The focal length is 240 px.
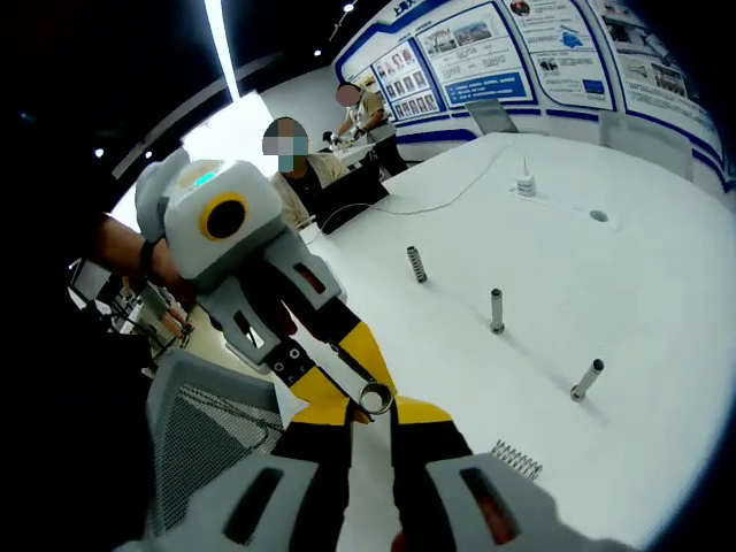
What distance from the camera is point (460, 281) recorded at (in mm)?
319

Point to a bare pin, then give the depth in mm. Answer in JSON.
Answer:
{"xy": [497, 311], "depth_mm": 218}

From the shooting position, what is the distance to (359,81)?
9.806 ft

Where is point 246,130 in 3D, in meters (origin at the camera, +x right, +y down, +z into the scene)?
(-2.197, -2.684, 3.154)

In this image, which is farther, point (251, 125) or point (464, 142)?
point (251, 125)

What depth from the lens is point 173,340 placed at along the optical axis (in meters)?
2.364

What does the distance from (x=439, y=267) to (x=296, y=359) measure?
283 millimetres

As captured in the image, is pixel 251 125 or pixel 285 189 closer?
pixel 285 189

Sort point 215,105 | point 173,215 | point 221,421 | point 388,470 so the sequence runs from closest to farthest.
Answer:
point 173,215
point 388,470
point 221,421
point 215,105

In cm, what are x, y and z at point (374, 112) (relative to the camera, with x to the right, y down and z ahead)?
(1.3, -164.3, 187.8)

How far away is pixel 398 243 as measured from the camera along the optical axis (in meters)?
0.455

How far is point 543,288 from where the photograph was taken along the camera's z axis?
0.816 feet

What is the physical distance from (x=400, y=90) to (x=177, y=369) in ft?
11.991

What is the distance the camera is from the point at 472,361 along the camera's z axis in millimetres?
228

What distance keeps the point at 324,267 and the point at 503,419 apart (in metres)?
0.198

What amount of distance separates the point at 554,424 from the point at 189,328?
3.479 meters

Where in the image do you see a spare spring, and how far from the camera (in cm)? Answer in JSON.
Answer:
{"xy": [516, 459], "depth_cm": 13.5}

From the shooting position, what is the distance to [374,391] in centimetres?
13.1

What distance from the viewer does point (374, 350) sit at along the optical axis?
0.437ft
